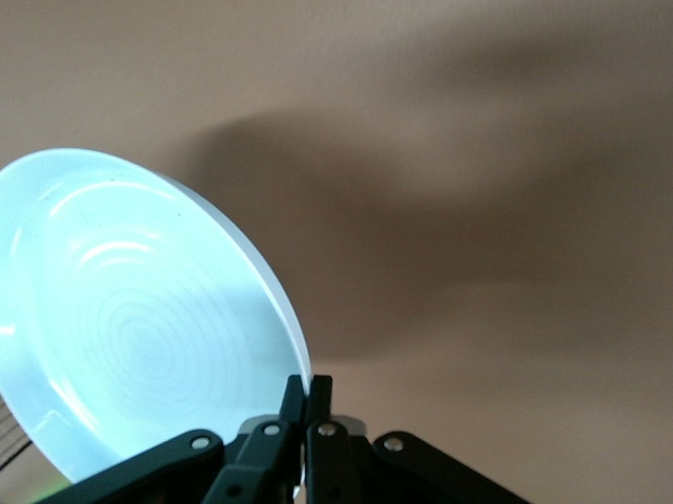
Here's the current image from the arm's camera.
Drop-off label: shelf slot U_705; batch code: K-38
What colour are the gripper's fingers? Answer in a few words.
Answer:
Mostly black
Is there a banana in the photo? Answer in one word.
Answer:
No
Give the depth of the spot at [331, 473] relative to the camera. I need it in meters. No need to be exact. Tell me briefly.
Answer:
It's roughly 0.09 meters from the lens.
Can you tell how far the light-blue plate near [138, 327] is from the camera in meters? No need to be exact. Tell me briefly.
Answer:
It's 0.19 meters away.
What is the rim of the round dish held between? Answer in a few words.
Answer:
The gripper's two jaws
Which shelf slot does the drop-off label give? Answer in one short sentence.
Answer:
The label gives shelf slot U_705.
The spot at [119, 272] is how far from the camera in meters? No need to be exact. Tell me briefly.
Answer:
That's 0.18 meters.
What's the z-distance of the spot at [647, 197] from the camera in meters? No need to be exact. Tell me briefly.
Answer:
It's roughly 0.20 meters from the lens.
